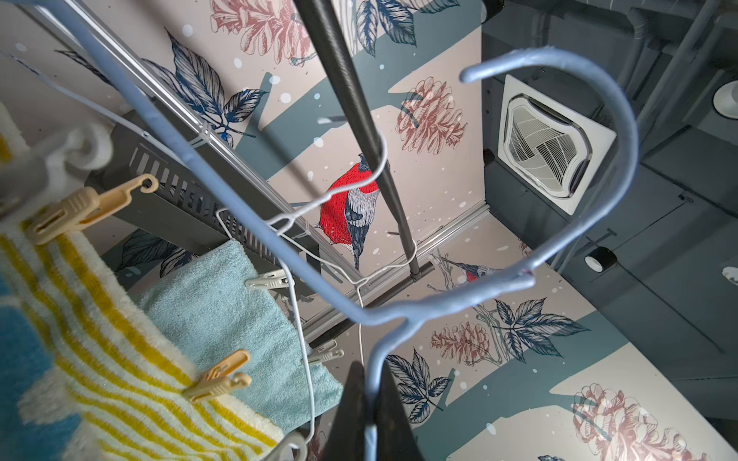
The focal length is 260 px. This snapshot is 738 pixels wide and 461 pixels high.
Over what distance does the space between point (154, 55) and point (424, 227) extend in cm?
77.6

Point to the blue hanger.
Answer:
(479, 293)

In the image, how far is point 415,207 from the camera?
815 millimetres

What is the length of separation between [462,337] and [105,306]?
80.2 centimetres

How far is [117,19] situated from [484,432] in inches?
39.10

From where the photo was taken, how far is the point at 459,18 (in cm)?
48.6

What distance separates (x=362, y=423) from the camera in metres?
0.068

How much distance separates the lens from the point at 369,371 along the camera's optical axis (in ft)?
0.273

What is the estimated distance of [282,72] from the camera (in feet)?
1.352

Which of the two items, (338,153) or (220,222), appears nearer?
(220,222)

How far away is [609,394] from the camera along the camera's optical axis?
604 mm

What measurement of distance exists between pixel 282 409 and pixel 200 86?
0.480 m

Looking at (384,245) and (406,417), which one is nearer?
(406,417)

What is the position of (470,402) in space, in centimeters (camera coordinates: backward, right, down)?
(-69.8, 27.8, 44.7)

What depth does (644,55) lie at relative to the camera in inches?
55.51

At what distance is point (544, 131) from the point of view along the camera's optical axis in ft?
6.844

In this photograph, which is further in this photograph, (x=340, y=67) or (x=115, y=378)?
(x=115, y=378)

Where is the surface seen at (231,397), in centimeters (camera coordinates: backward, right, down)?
(-22.2, -11.6, 13.8)
